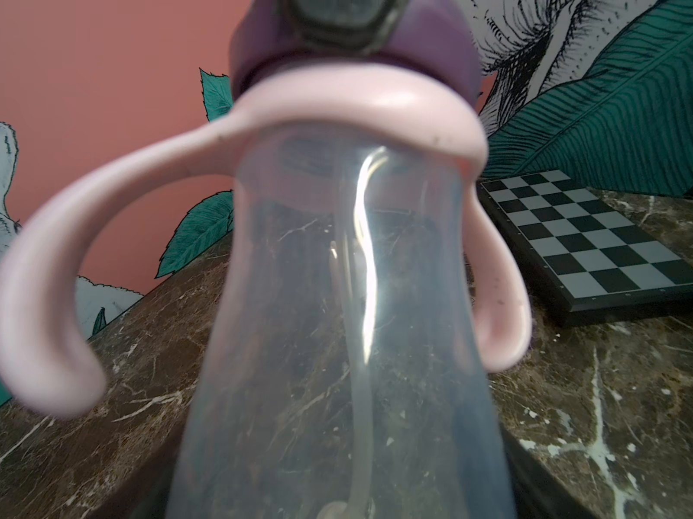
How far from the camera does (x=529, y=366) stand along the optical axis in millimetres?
310

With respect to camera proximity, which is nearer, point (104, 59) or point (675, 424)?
point (675, 424)

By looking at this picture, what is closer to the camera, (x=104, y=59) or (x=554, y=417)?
(x=554, y=417)

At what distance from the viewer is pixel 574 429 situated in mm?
265

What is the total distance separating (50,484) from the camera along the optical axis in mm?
288

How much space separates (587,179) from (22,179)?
917 mm

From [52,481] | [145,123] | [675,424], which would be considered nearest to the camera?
[675,424]

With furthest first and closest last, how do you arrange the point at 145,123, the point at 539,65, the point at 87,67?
the point at 539,65
the point at 145,123
the point at 87,67

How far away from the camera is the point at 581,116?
0.524 m

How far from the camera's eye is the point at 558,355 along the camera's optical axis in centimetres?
31.4

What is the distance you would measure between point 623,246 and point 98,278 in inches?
29.31

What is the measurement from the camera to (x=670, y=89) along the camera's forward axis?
17.86 inches

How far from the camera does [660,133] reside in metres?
0.487

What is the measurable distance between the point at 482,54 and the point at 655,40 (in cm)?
23.0

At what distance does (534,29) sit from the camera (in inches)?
19.29

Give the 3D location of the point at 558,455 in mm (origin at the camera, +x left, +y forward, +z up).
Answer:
(-173, 253, -151)

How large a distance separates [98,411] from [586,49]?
842 millimetres

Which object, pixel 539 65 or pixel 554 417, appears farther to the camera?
pixel 539 65

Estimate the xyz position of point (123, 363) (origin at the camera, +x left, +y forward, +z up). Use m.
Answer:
(0.306, 0.388, -0.133)

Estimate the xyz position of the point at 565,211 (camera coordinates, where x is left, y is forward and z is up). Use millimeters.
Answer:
(-312, 432, 65)

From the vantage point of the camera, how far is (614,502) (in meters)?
0.229

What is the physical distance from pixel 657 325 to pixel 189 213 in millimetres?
693

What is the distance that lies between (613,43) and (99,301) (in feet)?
2.935
